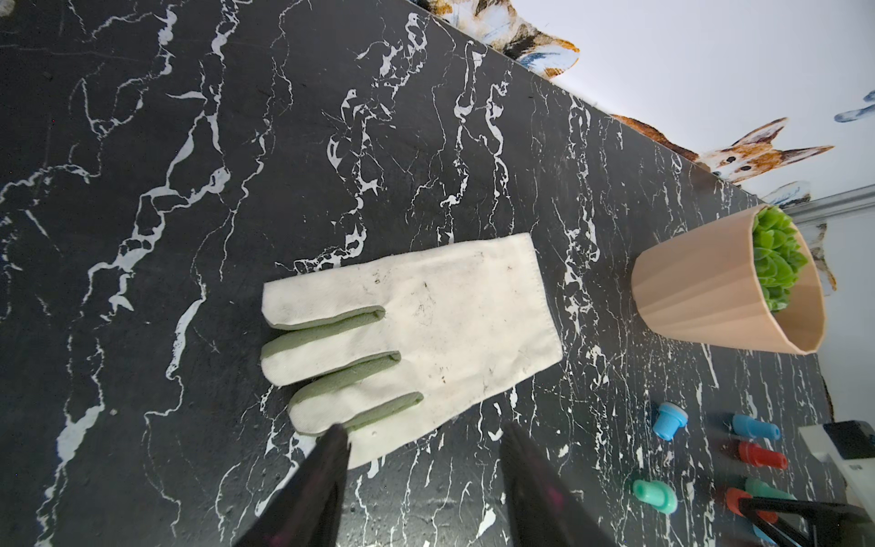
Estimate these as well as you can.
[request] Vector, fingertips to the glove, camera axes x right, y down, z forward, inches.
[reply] (-0.2, 0.0, 6.2)
